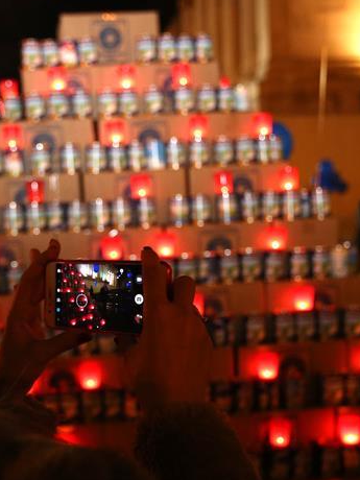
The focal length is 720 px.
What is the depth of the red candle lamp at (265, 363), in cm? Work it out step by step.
Edge pixels: (265, 349), (265, 381)
Actual size ≈ 14.8 cm
Size in the image = 381 - 349 = 32 px
Distance = focal length * actual size / size in the image = 720 * 14.8 / 32 = 333.0 cm
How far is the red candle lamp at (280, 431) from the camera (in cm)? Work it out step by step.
Edge pixels: (280, 417), (280, 448)
Actual size ≈ 13.9 cm
Size in the image = 448 - 417 = 31 px
Distance = focal length * actual size / size in the image = 720 * 13.9 / 31 = 322.8 cm
